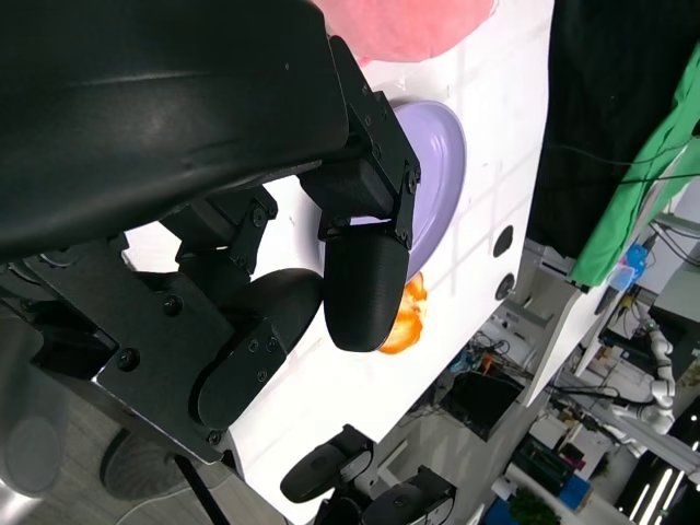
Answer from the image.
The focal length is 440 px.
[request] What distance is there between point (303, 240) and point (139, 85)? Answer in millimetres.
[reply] 295 mm
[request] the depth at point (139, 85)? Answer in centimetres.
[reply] 5.9 cm
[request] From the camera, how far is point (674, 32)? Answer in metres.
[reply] 0.673 m
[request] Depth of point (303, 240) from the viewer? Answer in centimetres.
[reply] 35.4 cm
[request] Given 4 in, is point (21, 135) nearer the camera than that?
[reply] Yes
